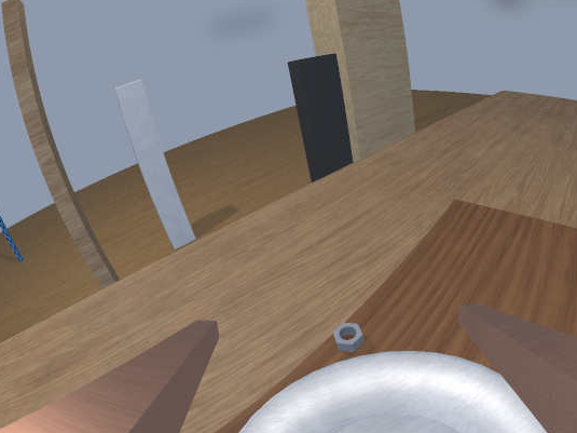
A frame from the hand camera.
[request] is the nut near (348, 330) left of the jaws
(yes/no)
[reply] No.
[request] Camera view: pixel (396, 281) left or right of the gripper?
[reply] From what I can see, right.
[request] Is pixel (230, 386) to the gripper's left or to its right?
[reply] Left, I think.
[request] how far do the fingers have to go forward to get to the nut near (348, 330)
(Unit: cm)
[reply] Around 11.1 cm to go.
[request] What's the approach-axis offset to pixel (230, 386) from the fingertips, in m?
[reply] I'd say 0.085 m.
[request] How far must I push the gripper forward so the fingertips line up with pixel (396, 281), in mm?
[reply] It's 155 mm.
